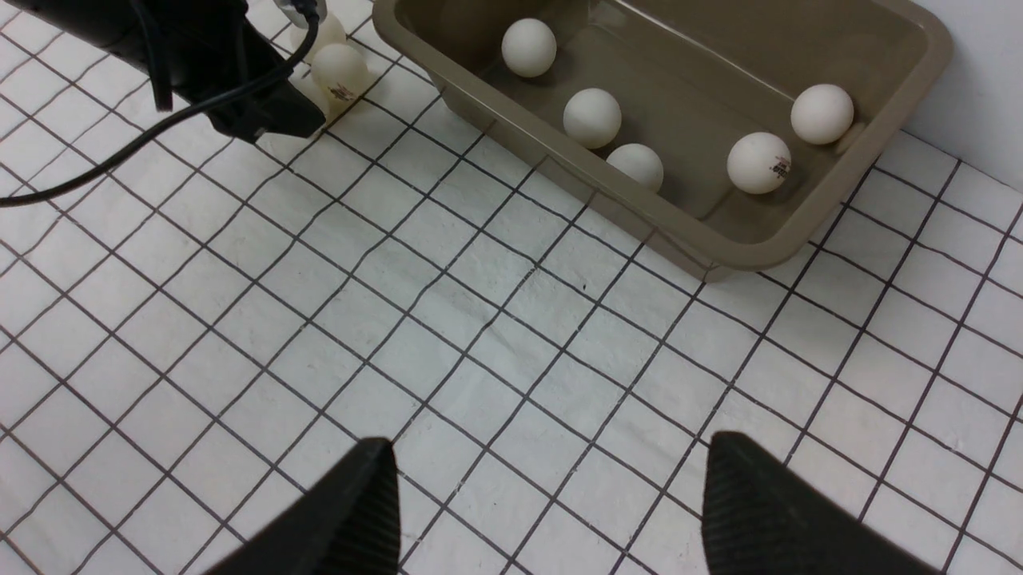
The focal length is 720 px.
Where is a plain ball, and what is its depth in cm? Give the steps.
Location: (821, 109)
Edges: (802, 93), (842, 134)
Apparent size = sqrt((842 - 802)^2 + (134 - 93)^2) = 57 px
Physical size: about 3.9 cm
Distance from the camera = focal length * physical size / apparent size = 720 * 3.9 / 57 = 49.3 cm
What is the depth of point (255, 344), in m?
0.457
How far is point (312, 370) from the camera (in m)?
0.449
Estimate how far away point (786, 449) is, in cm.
42.4
